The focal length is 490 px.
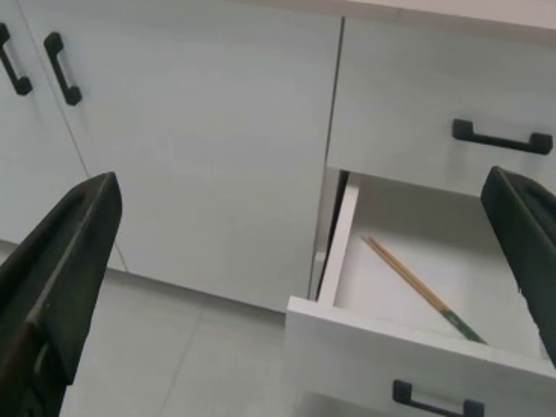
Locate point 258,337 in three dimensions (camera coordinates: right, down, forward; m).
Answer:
(-0.045, 0.279, 1.078)

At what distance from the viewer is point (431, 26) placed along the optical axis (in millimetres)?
468

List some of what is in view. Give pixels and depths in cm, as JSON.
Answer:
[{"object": "chopsticks", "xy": [421, 289], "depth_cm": 75.1}, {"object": "drawer", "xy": [421, 362], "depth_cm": 54.4}]

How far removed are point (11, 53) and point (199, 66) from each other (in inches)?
10.47

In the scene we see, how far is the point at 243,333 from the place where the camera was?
1082 millimetres

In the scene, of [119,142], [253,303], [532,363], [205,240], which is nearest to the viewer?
[532,363]

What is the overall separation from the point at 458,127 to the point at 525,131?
0.07m

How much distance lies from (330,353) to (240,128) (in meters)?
0.30

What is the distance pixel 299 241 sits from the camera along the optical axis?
81.3cm

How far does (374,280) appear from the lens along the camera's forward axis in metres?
0.76

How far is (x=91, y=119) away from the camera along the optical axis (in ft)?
2.32

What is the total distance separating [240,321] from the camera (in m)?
1.10

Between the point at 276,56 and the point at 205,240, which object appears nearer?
the point at 276,56

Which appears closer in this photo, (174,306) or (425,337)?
(425,337)

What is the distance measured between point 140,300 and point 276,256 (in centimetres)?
42.4

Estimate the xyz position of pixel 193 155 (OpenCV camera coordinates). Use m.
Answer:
(-0.124, -0.078, 0.717)

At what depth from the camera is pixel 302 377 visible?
2.142 feet

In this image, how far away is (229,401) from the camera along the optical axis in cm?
100.0
